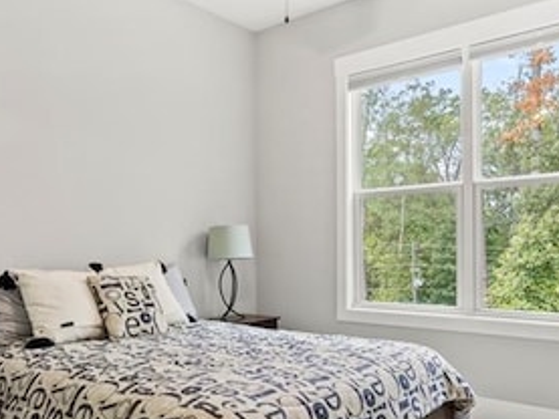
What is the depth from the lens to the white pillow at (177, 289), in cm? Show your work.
Edges: (167, 263), (196, 321)
Real span parallel to the image plane ≈ 39.5 cm
Span in the image = √((196 - 167)² + (321 - 263)²) = 65 px
Focal length ≈ 590 px
Depth = focal length × real span / span in the image = 590 × 39.5 / 65 = 358.5 cm
